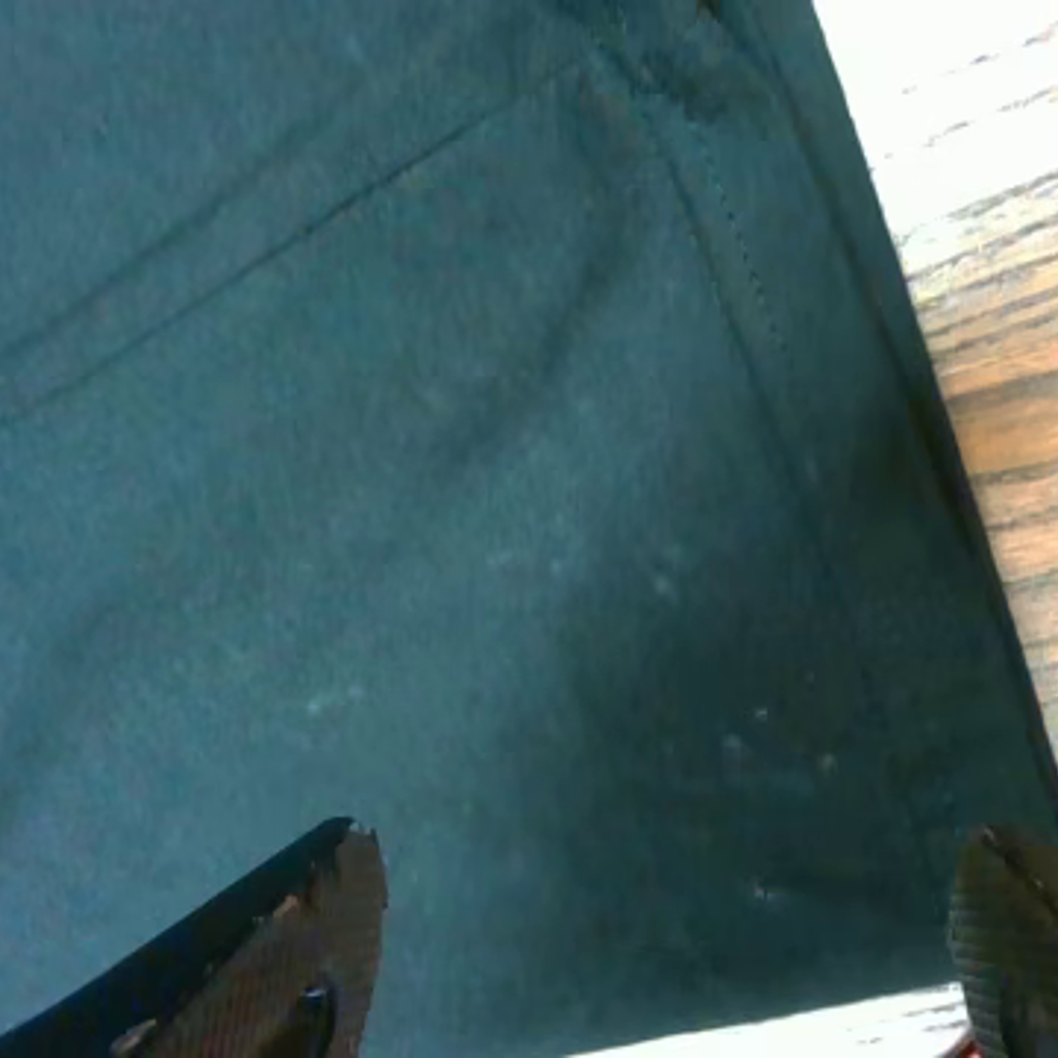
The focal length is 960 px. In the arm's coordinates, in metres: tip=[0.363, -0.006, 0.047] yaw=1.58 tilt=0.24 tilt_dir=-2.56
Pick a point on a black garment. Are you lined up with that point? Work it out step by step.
Black garment: at (342, 468)
Spot straight below the gripper: (712, 666)
Offset right in the picture ~ -0.060 m
Offset up in the picture ~ 0.030 m
Picture right, in the arm's axes = (cos(yaw), sin(yaw)) = (cos(1.58), sin(1.58)) = (-0.009, 1.000)
Picture up, in the arm's axes = (-sin(yaw), cos(yaw)) = (-1.000, -0.009)
Move = offset right * picture right + offset up * picture up = -0.060 * (-0.009, 1.000) + 0.030 * (-1.000, -0.009) = (-0.029, -0.060) m
Goal = tip + move = (0.363, -0.006) + (-0.029, -0.060) = (0.334, -0.066) m
Distance to move = sqrt((-0.029)**2 + (-0.060)**2) = 0.067 m
Lined up (within 0.02 m)? 0.067 >= 0.02, so no
